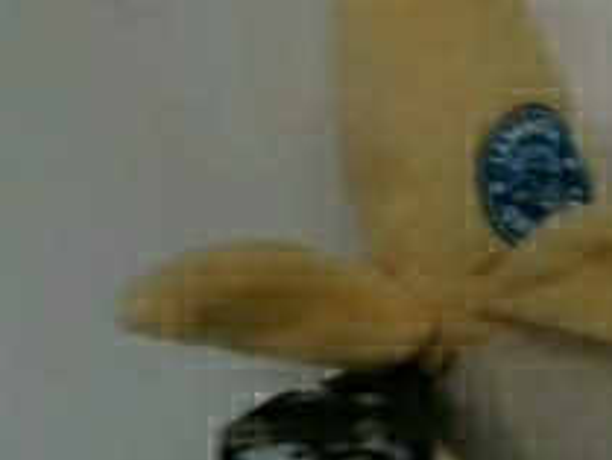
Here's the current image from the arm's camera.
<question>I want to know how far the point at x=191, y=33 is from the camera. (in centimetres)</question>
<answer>around 17 centimetres</answer>
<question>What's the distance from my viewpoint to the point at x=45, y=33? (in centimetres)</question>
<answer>around 17 centimetres</answer>
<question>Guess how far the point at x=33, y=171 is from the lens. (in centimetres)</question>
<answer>around 17 centimetres</answer>
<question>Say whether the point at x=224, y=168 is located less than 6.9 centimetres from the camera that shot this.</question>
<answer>nope</answer>
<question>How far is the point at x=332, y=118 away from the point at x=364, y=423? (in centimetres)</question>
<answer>around 6 centimetres</answer>
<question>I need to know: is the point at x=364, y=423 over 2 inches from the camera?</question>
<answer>yep</answer>
